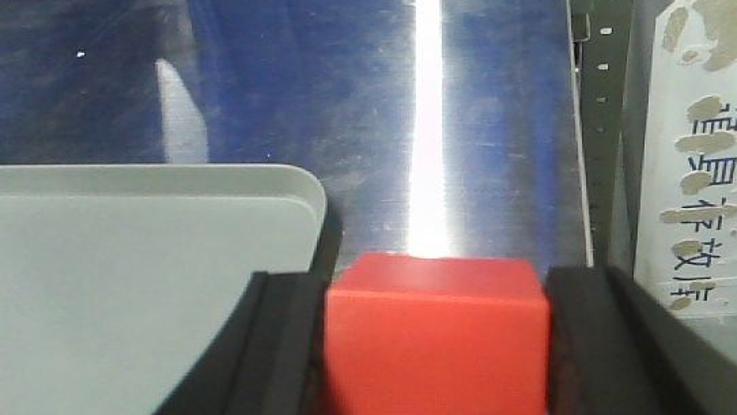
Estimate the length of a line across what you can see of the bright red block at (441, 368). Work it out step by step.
Actual size ≈ 3.1 cm
Endpoints: (325, 366), (545, 371)
Size in the image = √((545 - 325)² + (371 - 366)²) = 220 px
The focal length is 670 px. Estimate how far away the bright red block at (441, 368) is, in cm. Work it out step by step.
Depth = focal length · actual size / size in the image = 670 · 3.1 / 220 = 9.4 cm
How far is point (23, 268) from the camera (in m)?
0.36
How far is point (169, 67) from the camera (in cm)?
46.3
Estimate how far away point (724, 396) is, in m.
0.07
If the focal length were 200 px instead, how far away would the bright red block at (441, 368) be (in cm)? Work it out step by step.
Depth = focal length · actual size / size in the image = 200 · 3.1 / 220 = 2.8 cm
